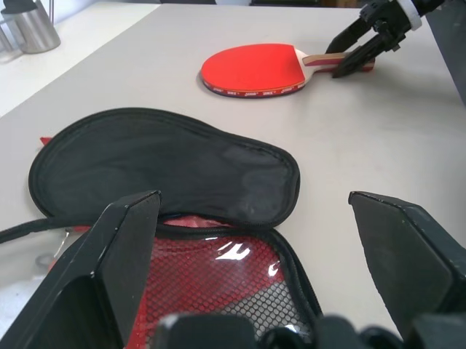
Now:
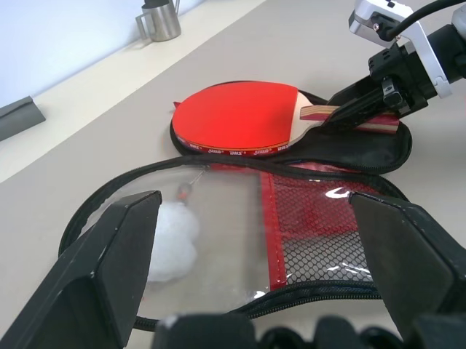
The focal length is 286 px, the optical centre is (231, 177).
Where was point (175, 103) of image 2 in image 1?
[42, 139]
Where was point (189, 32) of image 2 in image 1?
[72, 41]
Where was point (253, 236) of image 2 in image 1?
hidden
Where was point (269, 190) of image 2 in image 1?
hidden
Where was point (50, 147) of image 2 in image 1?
out of view
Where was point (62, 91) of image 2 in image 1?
out of view
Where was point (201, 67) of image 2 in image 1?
[80, 89]
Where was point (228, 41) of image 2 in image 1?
[115, 55]
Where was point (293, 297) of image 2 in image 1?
out of view
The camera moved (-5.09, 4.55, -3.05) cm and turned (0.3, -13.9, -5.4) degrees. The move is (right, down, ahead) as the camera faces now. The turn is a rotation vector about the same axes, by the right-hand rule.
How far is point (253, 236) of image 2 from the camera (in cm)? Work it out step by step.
In image 1: hidden, so can't triangulate
Depth by eye ≈ 23.3 cm
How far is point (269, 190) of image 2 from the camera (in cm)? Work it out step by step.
In image 1: hidden, so can't triangulate
Depth by eye ≈ 24.1 cm
